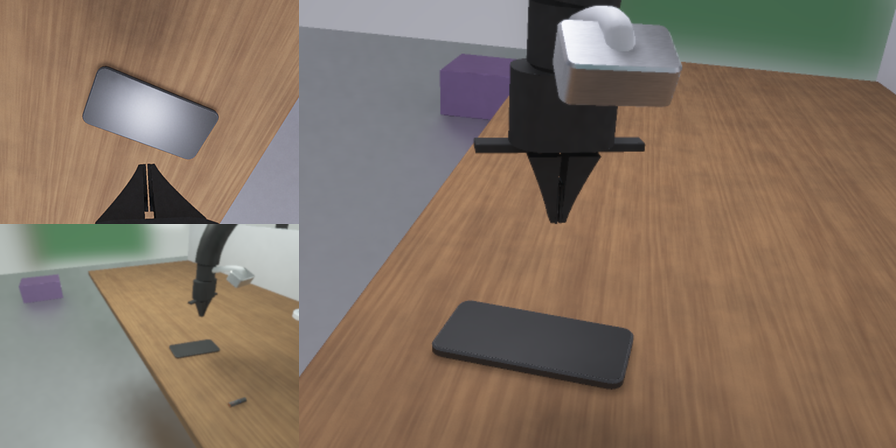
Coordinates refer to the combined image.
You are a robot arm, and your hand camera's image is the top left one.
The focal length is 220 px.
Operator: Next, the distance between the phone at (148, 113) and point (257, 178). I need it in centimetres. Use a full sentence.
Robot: Measured in 3D, the distance from the phone at (148, 113) to point (257, 178) is 114.1 centimetres.
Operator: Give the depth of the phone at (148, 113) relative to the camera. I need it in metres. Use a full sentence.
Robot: The phone at (148, 113) has a depth from the camera of 0.239 metres.
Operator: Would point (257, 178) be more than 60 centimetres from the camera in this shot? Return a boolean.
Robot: true
